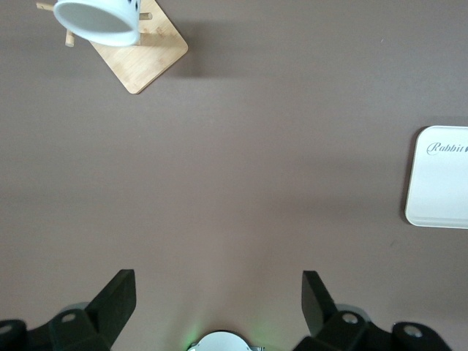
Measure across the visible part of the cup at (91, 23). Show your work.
Physical span: about 9.4 cm
Edge pixels: (61, 23), (138, 23)
Span in the image = 138 - 61 = 77 px
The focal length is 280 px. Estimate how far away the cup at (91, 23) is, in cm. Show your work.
Distance = focal length * physical span / span in the image = 280 * 9.4 / 77 = 34.2 cm
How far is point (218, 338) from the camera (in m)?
0.705
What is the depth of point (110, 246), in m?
0.691
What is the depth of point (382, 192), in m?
0.626
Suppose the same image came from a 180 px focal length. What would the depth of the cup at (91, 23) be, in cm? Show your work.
Distance = focal length * physical span / span in the image = 180 * 9.4 / 77 = 22.0 cm
